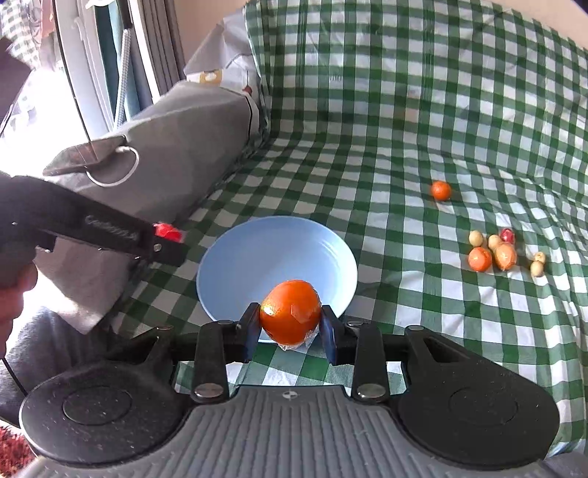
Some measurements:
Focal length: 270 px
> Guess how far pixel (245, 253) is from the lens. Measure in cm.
roughly 36.8 cm
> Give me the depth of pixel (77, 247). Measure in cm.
roughly 25.3 cm
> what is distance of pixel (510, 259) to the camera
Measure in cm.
roughly 30.3 cm
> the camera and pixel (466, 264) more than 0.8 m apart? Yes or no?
no
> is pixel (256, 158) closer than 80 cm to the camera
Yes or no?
yes
